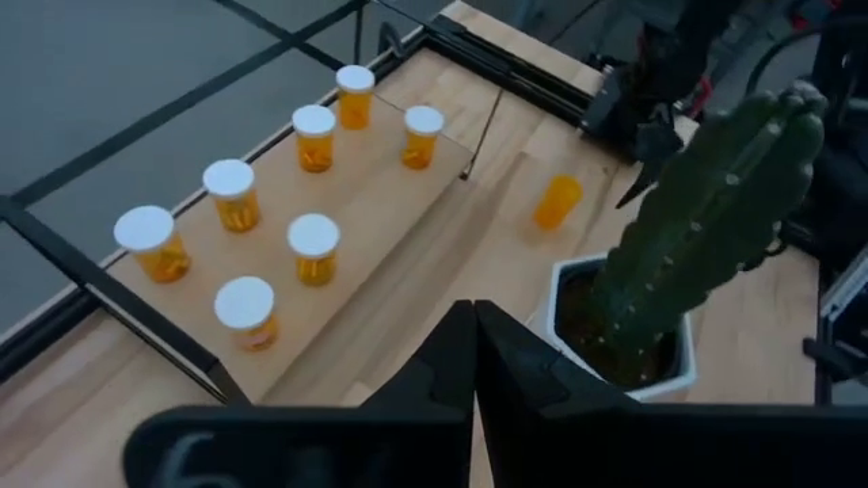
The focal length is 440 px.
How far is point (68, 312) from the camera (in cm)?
40.1
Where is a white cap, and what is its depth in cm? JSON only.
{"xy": [315, 232], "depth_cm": 39.5}
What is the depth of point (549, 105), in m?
0.740
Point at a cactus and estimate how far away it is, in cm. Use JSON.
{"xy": [734, 183], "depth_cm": 22.9}
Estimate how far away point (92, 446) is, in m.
0.366
